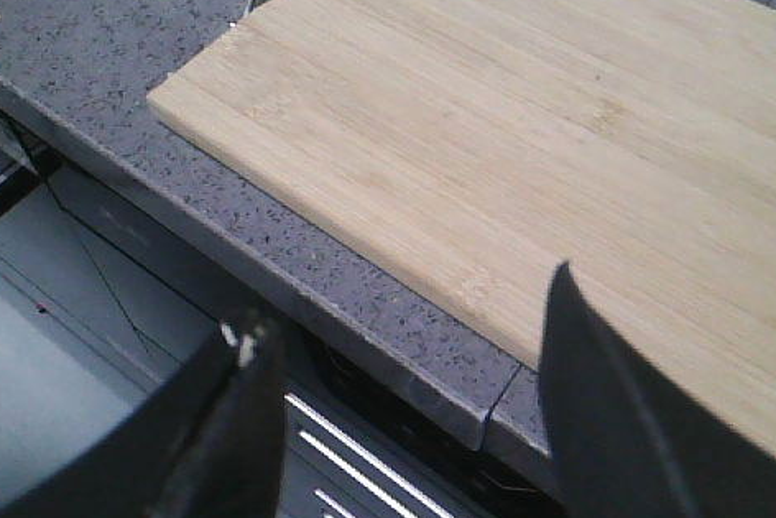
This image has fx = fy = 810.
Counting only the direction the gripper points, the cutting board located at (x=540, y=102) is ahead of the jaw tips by 0.271 m.
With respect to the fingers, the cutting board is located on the right.
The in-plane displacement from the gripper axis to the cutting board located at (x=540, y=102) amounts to 0.066 m to the right and 0.048 m down.
